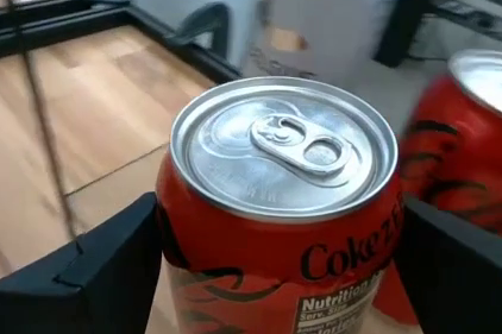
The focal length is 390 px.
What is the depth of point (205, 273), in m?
0.089
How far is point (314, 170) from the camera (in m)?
0.088
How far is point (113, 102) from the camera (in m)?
0.367
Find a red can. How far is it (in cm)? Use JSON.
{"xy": [281, 221], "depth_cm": 8.0}
